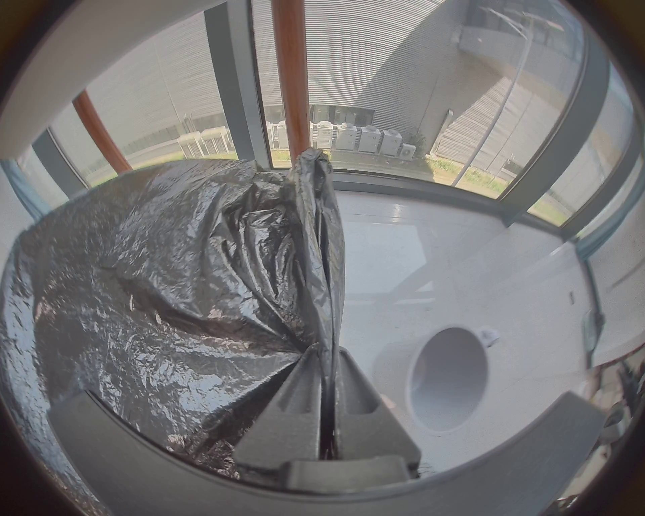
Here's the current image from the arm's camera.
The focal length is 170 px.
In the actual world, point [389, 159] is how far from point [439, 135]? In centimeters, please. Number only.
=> 25.7
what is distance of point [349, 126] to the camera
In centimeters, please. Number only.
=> 58.8
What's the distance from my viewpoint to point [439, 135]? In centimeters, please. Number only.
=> 57.2
